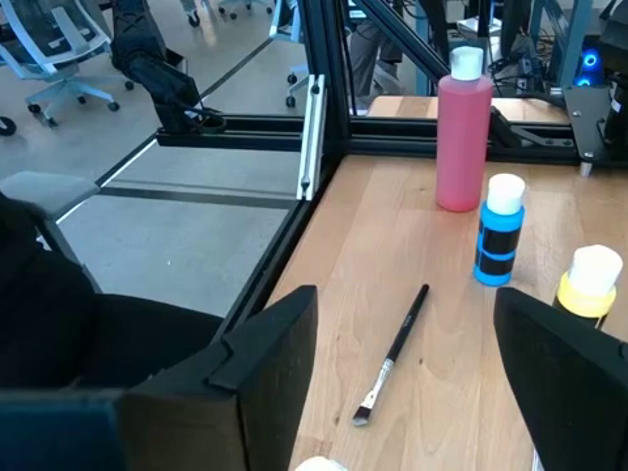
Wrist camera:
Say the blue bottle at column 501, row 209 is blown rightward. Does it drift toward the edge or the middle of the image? the edge
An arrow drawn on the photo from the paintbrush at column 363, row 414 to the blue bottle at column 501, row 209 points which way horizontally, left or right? right
